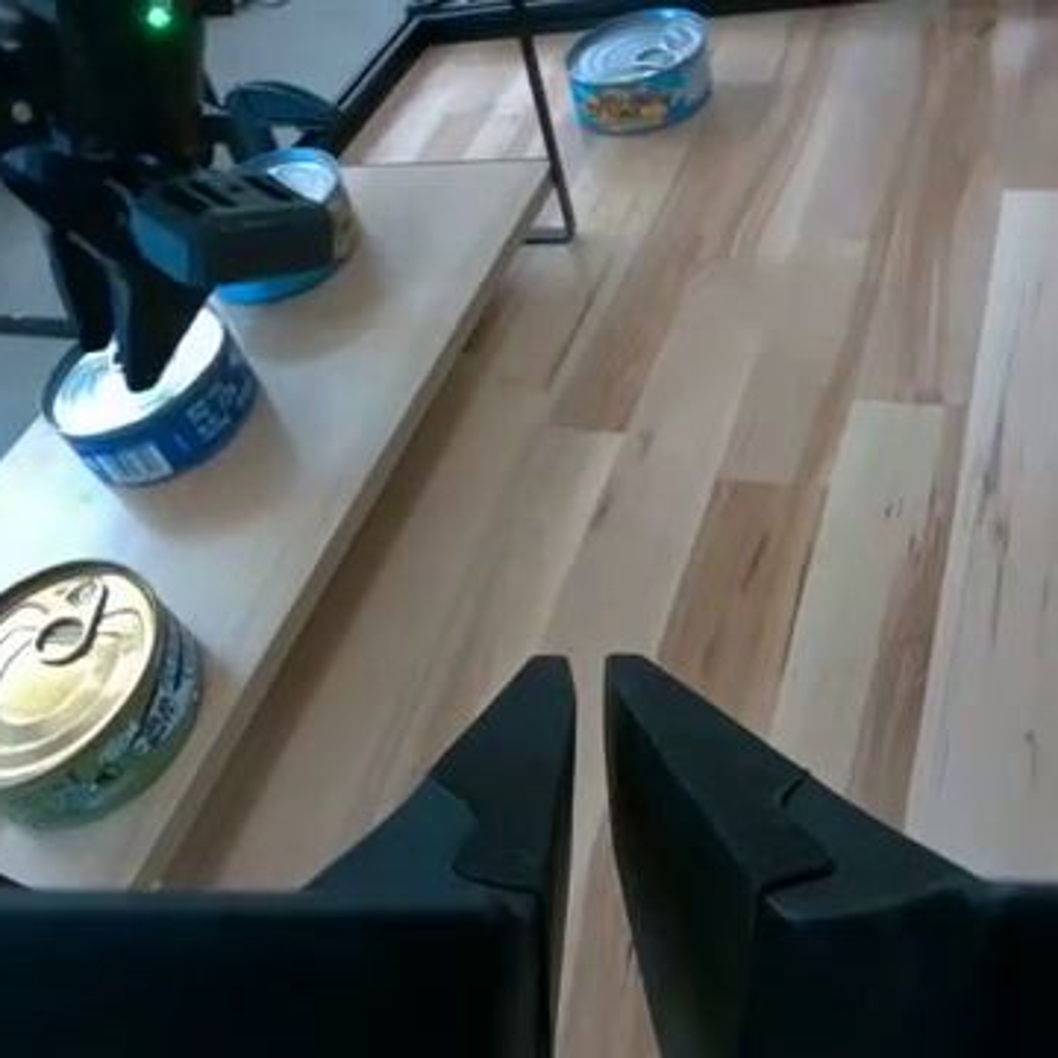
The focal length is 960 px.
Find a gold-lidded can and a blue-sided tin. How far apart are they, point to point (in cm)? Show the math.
Gold-lidded can: pixel (63, 695), depth ~ 29.6 cm
Blue-sided tin: pixel (642, 57), depth ~ 54.9 cm
Difference in the image plane ~ 39.3 cm
Depth difference = 54.9 - 29.6 = 25.3 cm
Straight-line distance = sqrt(difference in the image plane**2 + depth difference**2) = sqrt(39.3**2 + 25.3**2) = 46.7 cm
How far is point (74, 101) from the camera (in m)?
0.30
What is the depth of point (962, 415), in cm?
36.5
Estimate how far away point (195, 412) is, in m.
0.39
